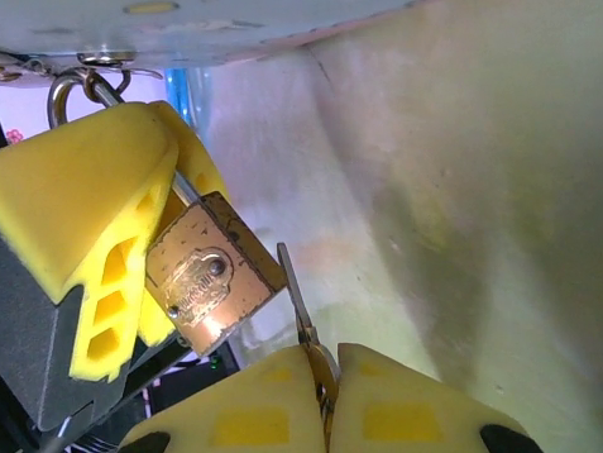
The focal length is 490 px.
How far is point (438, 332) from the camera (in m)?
0.090
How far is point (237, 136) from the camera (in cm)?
24.0
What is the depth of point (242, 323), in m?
0.102
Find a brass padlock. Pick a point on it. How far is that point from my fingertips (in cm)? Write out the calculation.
Where the fingertips would meet: at (325, 373), depth ~ 9.3 cm
Brass padlock: at (213, 275), depth ~ 10.2 cm
Ahead = object depth - fingertip depth = 10.2 - 9.3 = 0.9 cm
Right of the fingertips ~ -2.3 cm
Down from the fingertips ~ -1.7 cm
Total distance = sqrt(ahead**2 + right**2 + down**2) = sqrt(0.9**2 + (-2.3)**2 + (-1.7)**2) = 3.0 cm
